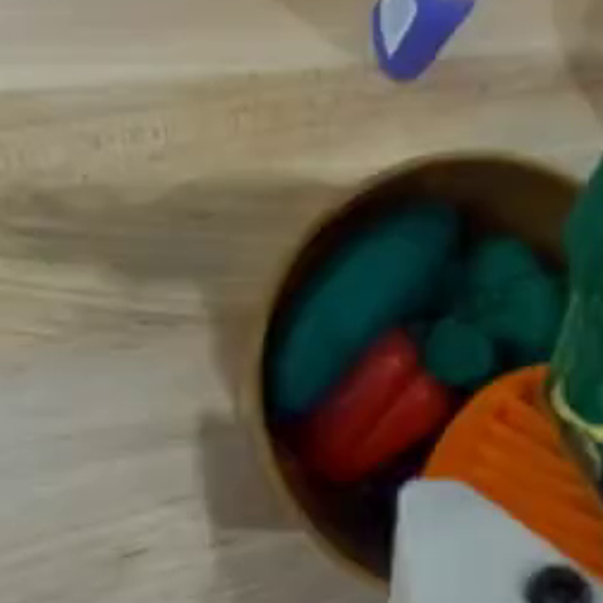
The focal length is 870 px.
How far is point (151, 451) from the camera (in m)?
0.332
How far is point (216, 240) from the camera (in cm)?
34.7
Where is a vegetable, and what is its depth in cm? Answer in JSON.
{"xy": [386, 407], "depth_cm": 29.2}
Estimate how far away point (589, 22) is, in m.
0.405
